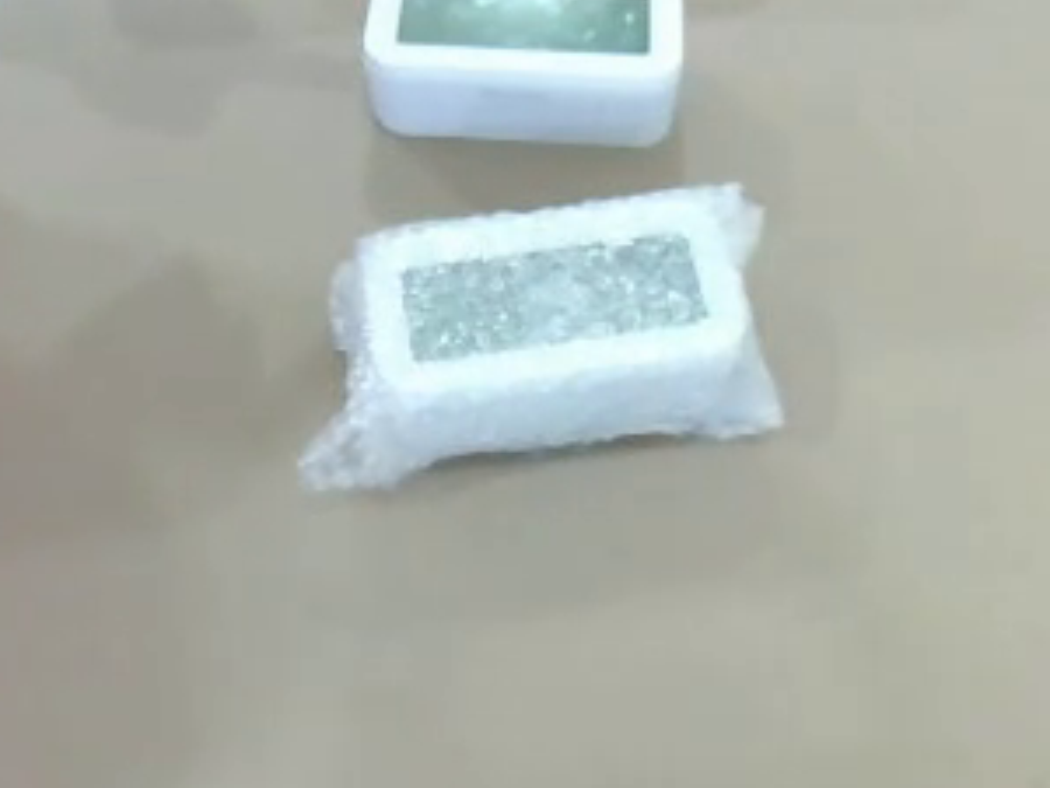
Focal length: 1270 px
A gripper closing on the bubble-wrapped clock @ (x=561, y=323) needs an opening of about 0.09 metres.
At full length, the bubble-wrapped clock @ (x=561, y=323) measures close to 0.15 metres.
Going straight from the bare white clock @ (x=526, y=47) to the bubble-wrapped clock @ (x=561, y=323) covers 0.15 metres.
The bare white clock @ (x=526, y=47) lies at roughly 0.51 metres from the camera.
